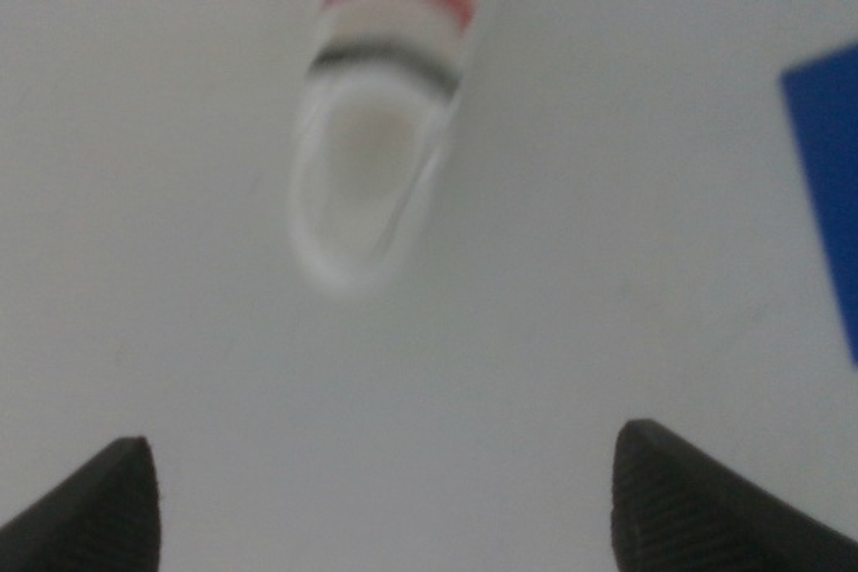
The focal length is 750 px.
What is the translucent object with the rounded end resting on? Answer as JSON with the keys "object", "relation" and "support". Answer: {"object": "translucent object with rounded end", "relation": "on", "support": "pale grey surface"}
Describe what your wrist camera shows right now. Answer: I see a blurry view of a plain, pale grey surface. Near the top is a whitish, translucent object with a rounded end, a dark band and a bit of red, and part of a flat-looking blue object shows at the right edge. My dark gripper fingers reach in from the bottom corners, with nothing visible between them.
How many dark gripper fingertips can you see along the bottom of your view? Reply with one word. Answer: Two
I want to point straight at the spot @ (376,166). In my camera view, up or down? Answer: up
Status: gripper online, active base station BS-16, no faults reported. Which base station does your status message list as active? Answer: Base station BS-16
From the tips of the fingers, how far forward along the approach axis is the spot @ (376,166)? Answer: approx. 147 mm
